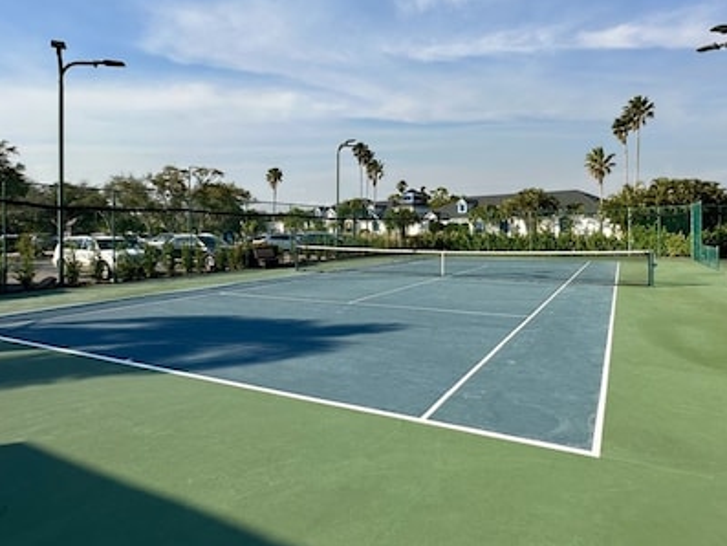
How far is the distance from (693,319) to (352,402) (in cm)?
845

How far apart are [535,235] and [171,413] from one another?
99.2 ft

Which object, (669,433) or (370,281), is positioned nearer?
(669,433)

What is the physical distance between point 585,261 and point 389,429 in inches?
1058

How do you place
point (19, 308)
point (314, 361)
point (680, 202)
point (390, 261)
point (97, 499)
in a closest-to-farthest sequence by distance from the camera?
point (97, 499), point (314, 361), point (19, 308), point (390, 261), point (680, 202)

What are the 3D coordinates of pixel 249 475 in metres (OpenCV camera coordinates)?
(-0.88, 1.57, 4.54)

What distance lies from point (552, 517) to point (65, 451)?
4.04 m

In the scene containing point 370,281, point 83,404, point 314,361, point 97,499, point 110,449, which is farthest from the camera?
point 370,281

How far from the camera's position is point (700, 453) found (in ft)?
15.9

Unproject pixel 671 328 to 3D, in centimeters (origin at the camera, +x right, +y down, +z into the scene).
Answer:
(577, 102, 1036)

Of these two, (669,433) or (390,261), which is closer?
(669,433)

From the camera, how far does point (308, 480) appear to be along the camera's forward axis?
4.43 metres

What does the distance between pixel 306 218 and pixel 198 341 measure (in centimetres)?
1867

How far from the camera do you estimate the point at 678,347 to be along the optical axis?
886cm

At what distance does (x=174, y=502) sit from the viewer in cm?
412

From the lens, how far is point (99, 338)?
10100mm

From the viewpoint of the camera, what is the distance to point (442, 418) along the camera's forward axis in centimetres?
573

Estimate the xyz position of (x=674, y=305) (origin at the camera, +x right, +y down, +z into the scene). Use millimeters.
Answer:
(7461, 735, 13192)

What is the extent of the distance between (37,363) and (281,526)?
6.02m

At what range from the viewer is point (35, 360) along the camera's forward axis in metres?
8.41

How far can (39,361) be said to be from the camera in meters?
8.29

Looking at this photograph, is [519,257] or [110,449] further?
[519,257]

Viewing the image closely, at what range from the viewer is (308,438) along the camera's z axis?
527 centimetres
